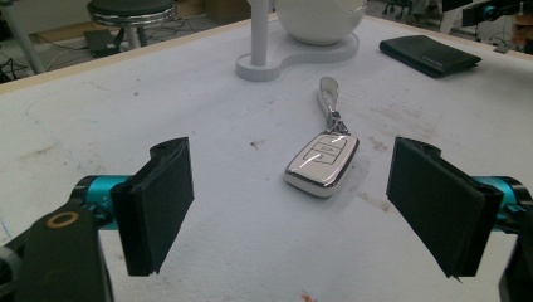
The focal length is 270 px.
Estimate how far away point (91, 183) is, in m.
0.079
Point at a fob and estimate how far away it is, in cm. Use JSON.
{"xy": [316, 171], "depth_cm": 19.7}
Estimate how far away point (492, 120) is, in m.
0.300
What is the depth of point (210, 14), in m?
2.581
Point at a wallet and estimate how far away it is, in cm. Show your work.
Position in the image: (435, 59)
Endpoints: (389, 40), (463, 70)
Apparent span = √((463 - 389)² + (70 - 40)²) = 80 px
True span ≈ 11.7 cm
Depth = focal length × true span / apparent span = 270 × 11.7 / 80 = 39.5 cm
